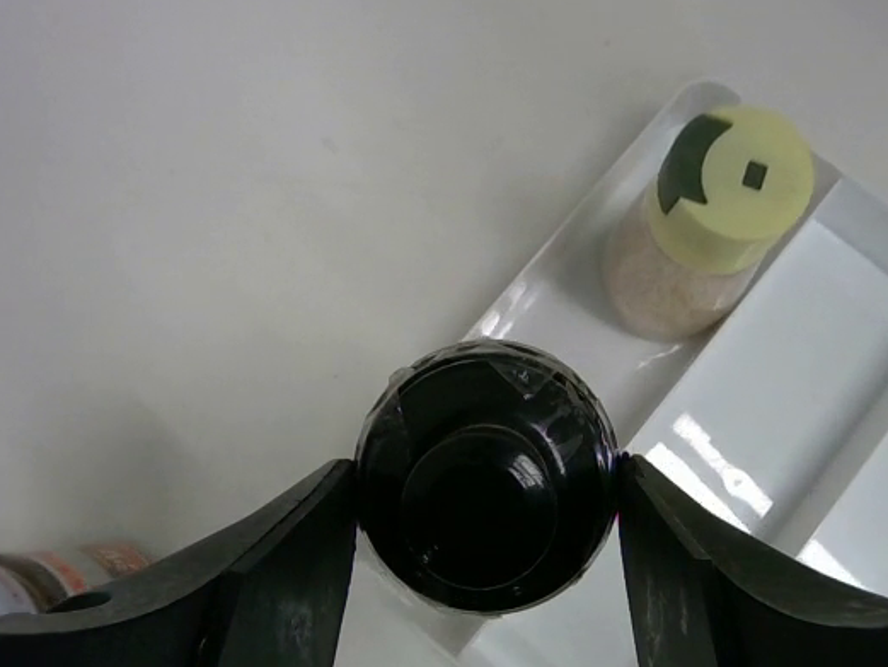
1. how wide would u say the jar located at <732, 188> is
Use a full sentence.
The span of the jar located at <732, 188> from edge to edge is 0.046 m.
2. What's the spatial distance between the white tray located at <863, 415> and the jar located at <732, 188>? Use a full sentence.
As the crow flies, the white tray located at <863, 415> to the jar located at <732, 188> is 0.155 m.
